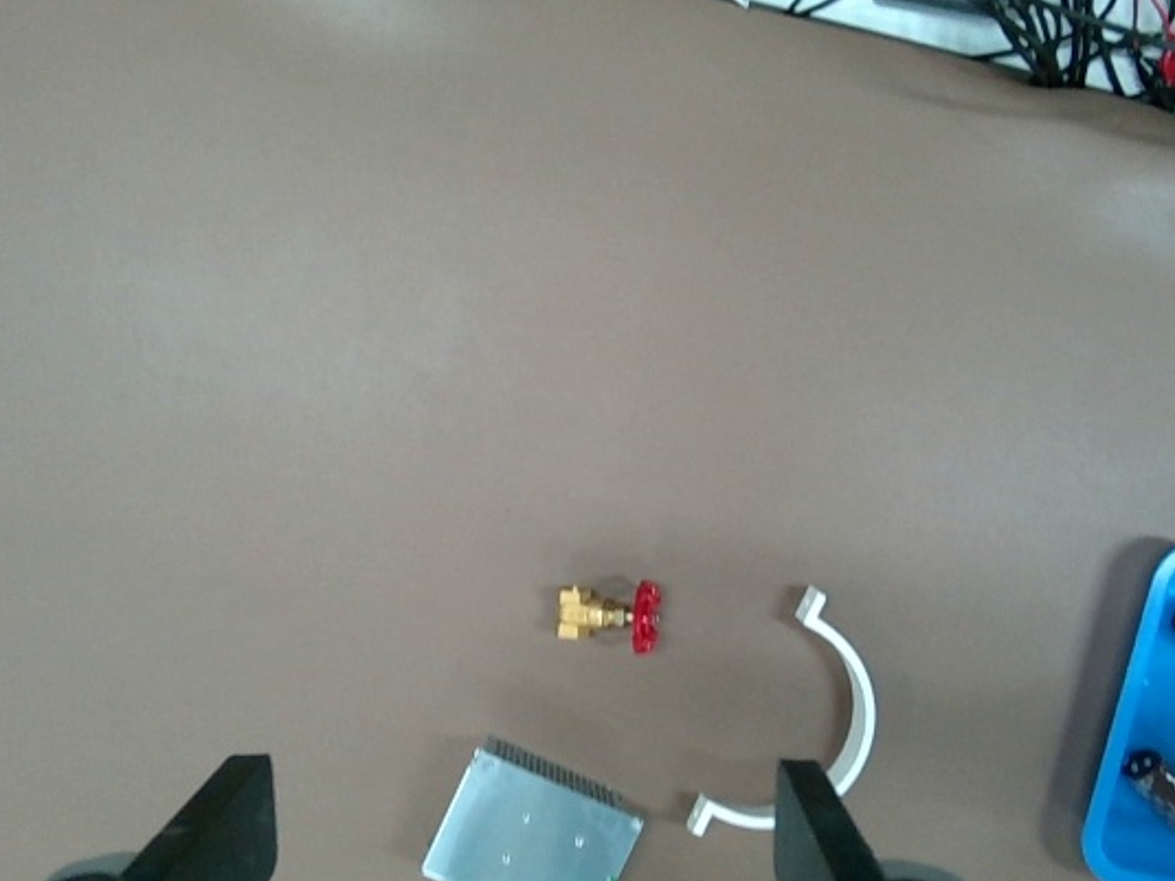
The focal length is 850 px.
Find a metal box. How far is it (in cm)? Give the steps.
Location: (534, 838)
Edges: (450, 802), (619, 877)
Size in pixels = √((619 - 450)² + (877 - 802)²) = 185 px
Real size ≈ 13.1 cm
Depth = focal length × real size / size in pixels = 850 × 13.1 / 185 = 60.2 cm
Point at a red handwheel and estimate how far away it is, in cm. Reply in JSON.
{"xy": [646, 596], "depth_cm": 59.3}
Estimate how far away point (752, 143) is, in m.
0.620
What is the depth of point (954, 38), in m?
0.624
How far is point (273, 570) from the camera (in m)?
0.622
